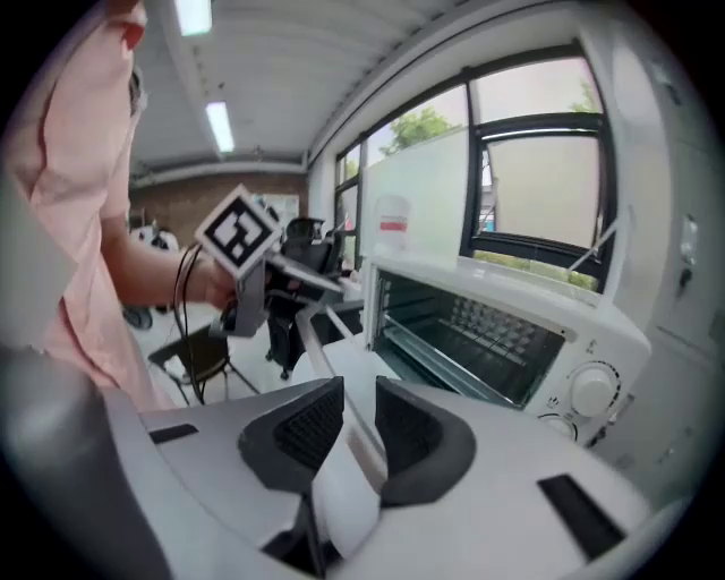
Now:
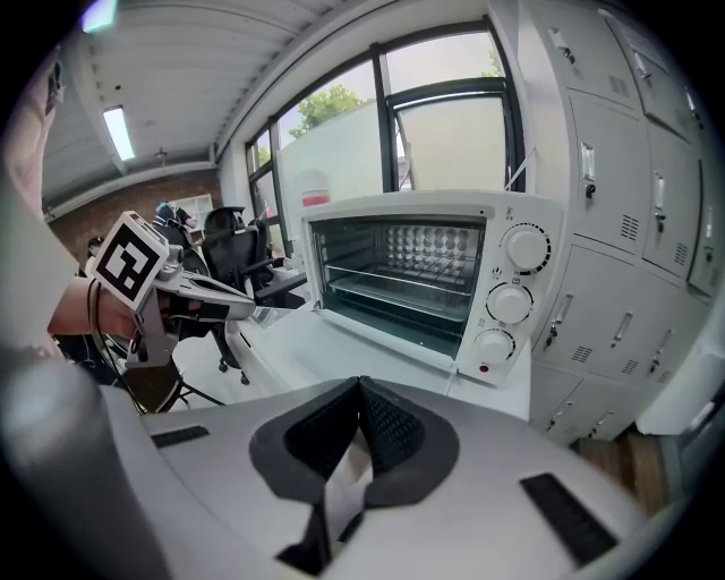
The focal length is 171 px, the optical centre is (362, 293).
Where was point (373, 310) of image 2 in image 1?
[419, 369]
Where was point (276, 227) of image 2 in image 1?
[352, 239]
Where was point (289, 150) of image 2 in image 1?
[376, 168]
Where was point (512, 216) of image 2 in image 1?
[592, 351]
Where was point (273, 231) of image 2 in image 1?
[348, 242]
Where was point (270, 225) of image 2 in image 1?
[346, 236]
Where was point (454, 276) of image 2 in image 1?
[517, 353]
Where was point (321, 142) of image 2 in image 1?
[407, 165]
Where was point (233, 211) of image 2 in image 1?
[314, 222]
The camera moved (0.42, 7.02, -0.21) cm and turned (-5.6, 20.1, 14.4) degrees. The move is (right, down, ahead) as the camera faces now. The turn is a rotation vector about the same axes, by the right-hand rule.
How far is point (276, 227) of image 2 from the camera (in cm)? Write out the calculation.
In image 1: (352, 239)
Lens distortion: too large to triangulate
Depth ≈ 235.2 cm
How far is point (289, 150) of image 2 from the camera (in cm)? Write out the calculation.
In image 1: (376, 168)
Lens distortion: too large to triangulate
Depth ≈ 163.4 cm
